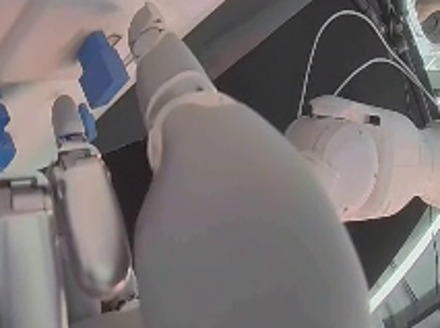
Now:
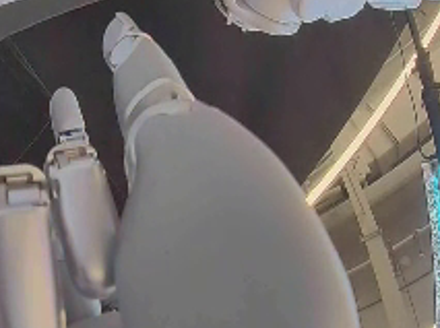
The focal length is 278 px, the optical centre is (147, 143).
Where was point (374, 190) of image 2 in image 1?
out of view
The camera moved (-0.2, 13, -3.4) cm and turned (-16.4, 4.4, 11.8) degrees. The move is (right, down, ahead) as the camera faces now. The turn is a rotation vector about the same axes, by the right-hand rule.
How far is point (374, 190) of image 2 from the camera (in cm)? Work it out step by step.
Match in image 1: out of view, so can't triangulate
Depth ≈ 235.9 cm
